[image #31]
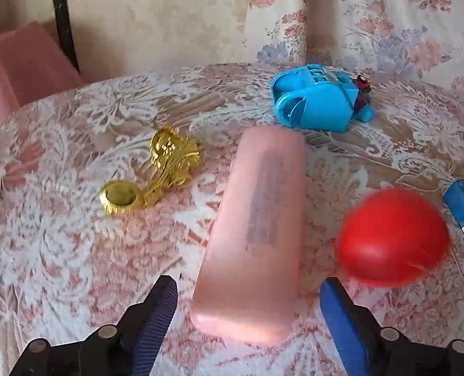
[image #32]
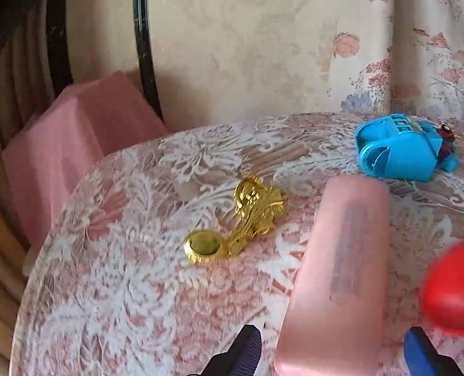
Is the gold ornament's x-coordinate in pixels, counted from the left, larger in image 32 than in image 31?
Yes
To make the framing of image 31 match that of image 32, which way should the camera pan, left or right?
Left
